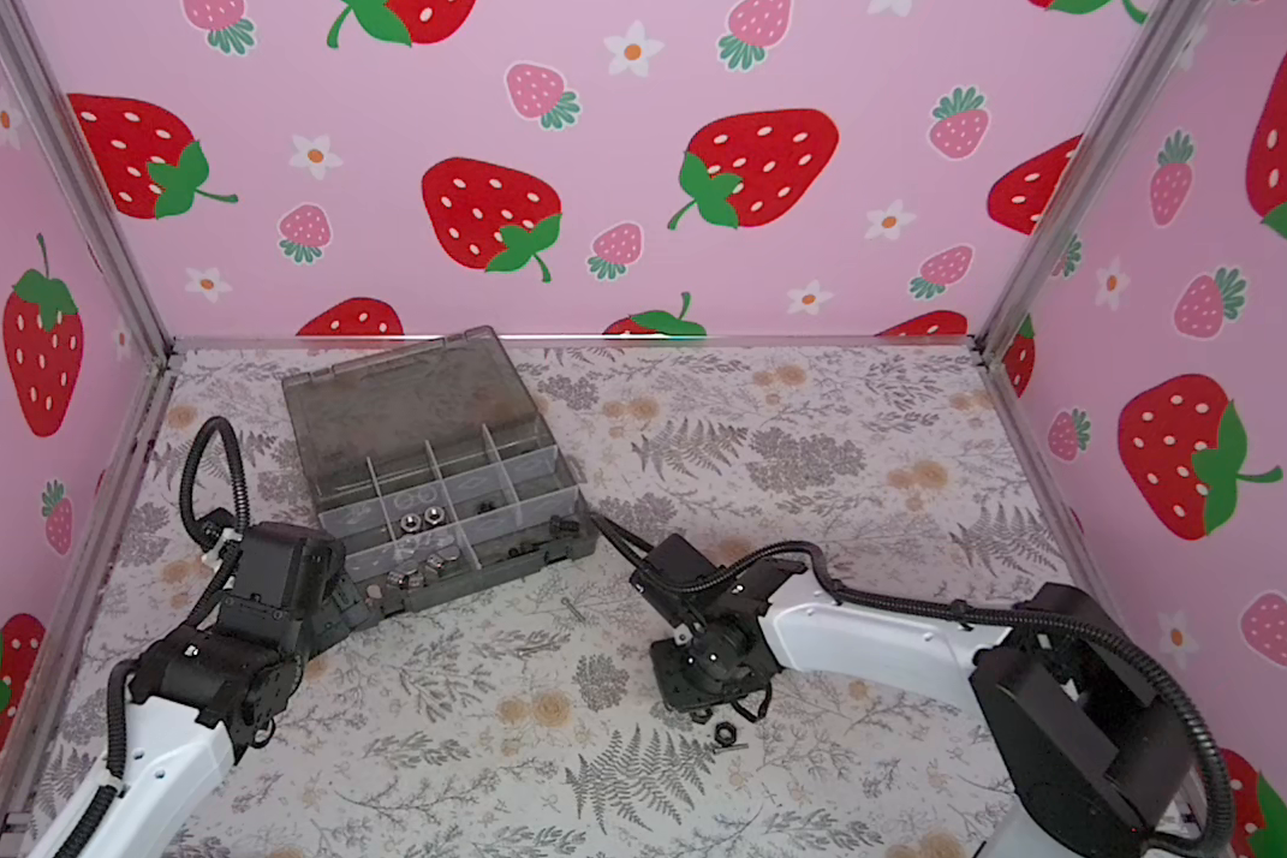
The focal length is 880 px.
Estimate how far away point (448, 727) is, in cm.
89.5
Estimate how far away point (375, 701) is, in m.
0.914
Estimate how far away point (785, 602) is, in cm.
64.4
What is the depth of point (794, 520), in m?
1.050
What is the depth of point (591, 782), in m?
0.858
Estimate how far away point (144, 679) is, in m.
0.541
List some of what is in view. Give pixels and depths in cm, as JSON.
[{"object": "silver wing nut", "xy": [407, 579], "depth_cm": 98.2}, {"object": "clear plastic organizer box", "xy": [441, 474], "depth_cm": 102.2}]
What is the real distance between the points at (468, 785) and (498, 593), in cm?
21.2
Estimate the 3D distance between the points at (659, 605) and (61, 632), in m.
0.698
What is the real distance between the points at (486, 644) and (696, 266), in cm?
57.2
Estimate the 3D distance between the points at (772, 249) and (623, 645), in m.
0.556
